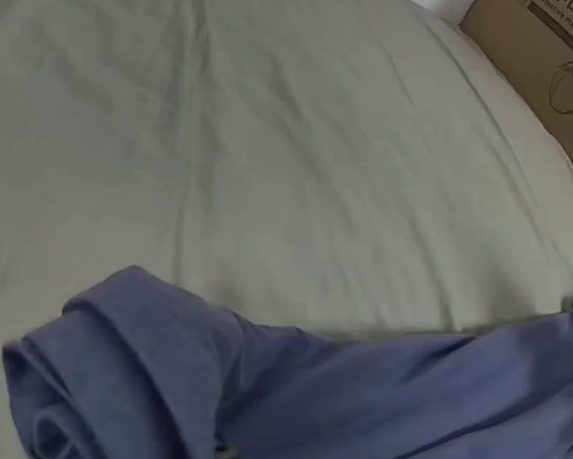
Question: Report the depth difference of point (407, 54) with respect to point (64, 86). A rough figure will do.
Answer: Just about 15 inches.

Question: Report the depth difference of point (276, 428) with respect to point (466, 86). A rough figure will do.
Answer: Just about -20 inches.

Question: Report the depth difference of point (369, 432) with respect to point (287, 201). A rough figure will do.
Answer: Just about -3 inches.

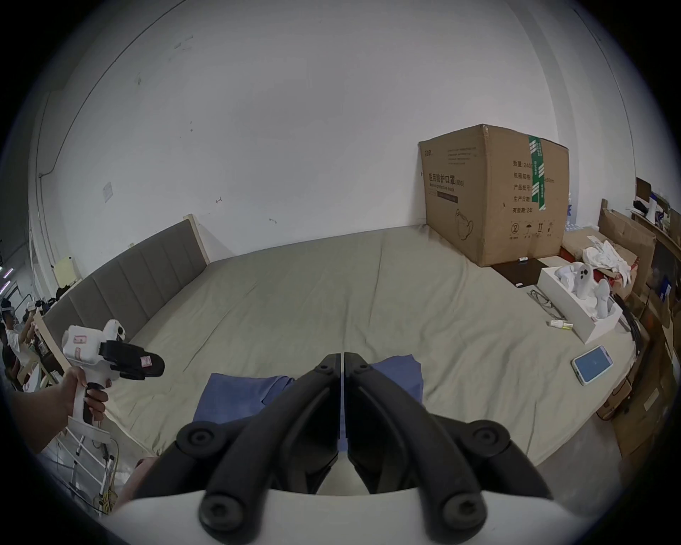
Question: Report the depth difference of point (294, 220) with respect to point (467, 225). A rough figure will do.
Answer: Just about 19 inches.

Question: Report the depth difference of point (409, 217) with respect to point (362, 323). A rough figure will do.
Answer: Just about 25 inches.

